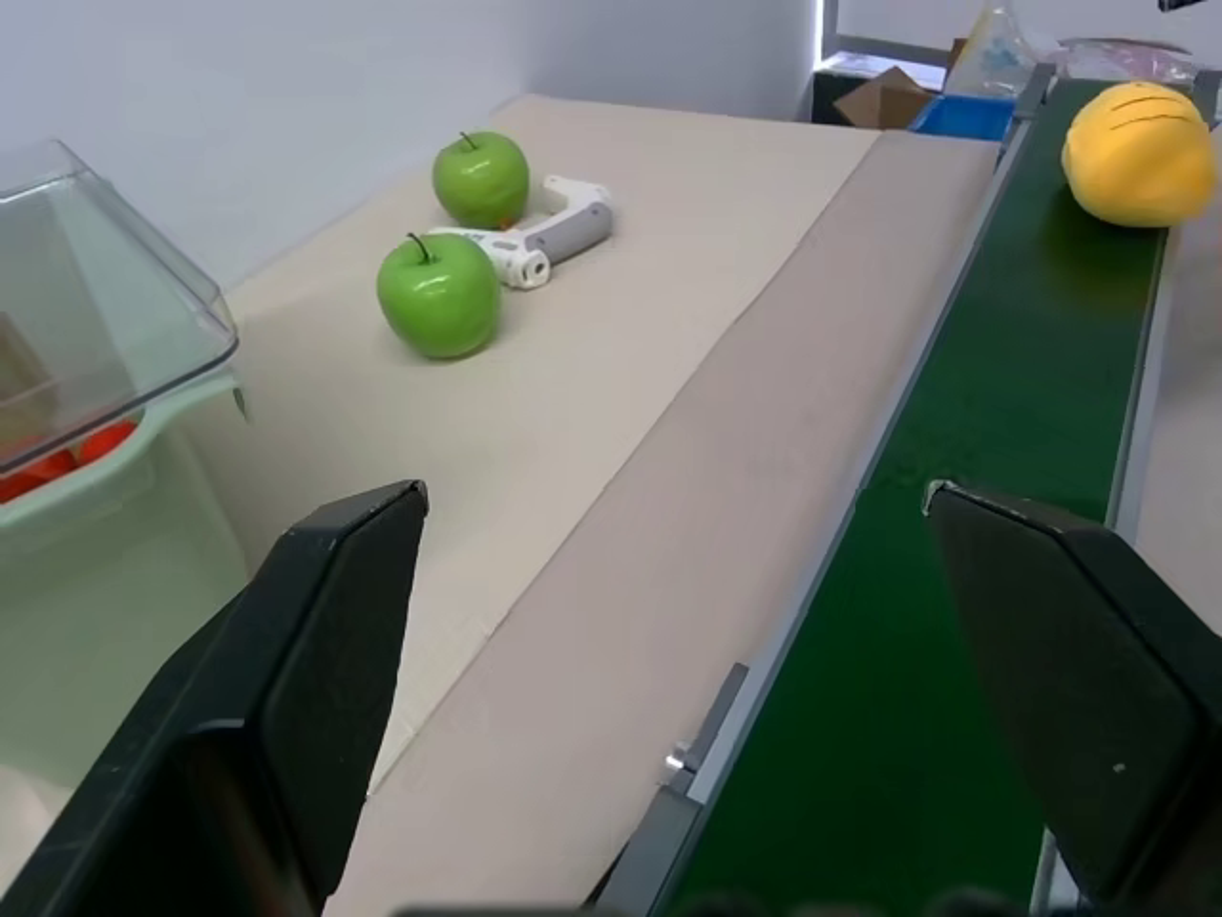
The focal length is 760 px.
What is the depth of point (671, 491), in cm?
38.2
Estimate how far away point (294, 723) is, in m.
0.063
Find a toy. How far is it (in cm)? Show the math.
Pixel: (1138, 151)
Endpoints: (1138, 83), (1138, 226)
Span in the image = 226 - 83 = 143 px
Actual span: about 7.3 cm
Depth = focal length * actual span / span in the image = 760 * 7.3 / 143 = 38.8 cm
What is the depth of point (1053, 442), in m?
0.277
